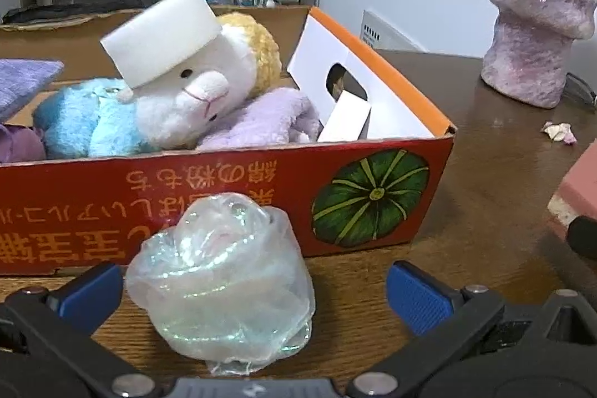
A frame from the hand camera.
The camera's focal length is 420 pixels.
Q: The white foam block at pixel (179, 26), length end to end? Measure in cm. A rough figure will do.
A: about 6 cm
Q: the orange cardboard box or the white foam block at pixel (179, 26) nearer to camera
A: the orange cardboard box
